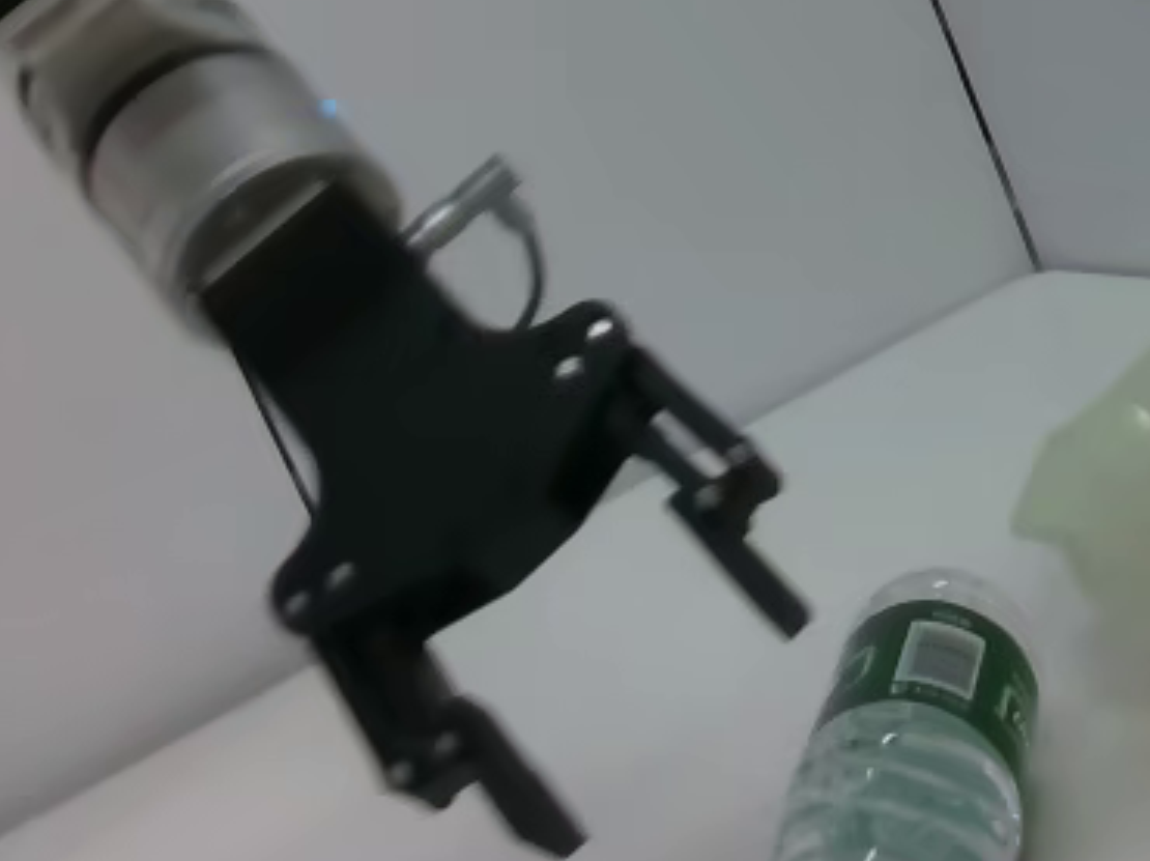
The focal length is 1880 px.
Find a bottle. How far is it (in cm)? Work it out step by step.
Location: (906, 787)
Opposite edges: (814, 726), (1027, 750)
Apparent size = √((1027 − 814)² + (750 − 726)²) = 214 px
True size ≈ 5.6 cm
Distance = focal length × true size / apparent size = 1880 × 5.6 / 214 = 49.2 cm
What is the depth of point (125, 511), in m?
0.86
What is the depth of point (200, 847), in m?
0.73
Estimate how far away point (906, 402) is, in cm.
92.1
